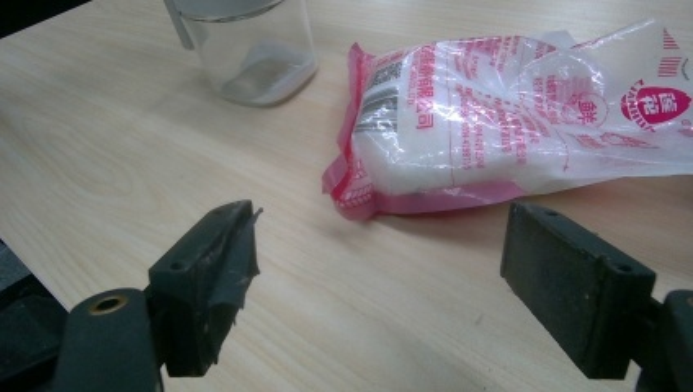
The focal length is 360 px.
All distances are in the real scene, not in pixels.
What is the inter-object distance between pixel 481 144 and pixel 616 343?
0.10 m

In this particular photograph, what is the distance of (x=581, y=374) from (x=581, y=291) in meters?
0.08

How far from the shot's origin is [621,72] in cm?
17.6

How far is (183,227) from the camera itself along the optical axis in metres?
0.20

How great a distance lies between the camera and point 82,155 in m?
0.26

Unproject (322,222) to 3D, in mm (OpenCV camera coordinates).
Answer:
(-12, 14, 187)

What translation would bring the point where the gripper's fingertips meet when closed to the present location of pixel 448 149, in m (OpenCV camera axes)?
(0.035, -0.027, 0.041)

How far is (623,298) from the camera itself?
64mm

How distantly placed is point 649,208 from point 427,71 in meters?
0.12

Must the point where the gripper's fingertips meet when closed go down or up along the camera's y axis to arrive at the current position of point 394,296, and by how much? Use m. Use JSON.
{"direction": "down", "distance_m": 0.037}

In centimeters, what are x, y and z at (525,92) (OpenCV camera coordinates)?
(9.6, -5.6, 19.0)

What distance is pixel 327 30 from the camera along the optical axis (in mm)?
339

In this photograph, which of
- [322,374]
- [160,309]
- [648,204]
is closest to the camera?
[160,309]

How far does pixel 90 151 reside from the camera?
0.26 m

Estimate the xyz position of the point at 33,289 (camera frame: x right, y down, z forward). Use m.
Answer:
(-0.164, 0.049, 0.185)

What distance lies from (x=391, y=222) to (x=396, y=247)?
15mm

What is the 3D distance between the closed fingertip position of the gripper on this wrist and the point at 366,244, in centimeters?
6.5

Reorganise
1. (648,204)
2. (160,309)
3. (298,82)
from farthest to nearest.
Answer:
(298,82) → (648,204) → (160,309)

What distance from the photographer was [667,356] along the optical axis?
58 millimetres

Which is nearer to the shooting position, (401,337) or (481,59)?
(401,337)

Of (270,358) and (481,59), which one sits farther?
(481,59)

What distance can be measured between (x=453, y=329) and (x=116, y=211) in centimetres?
20.0

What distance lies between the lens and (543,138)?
0.14 metres

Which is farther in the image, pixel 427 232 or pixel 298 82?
pixel 298 82

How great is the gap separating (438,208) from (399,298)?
0.04m

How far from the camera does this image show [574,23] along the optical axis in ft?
0.95

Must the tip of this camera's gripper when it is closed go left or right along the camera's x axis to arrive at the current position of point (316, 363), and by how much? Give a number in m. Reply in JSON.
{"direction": "left", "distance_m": 0.021}
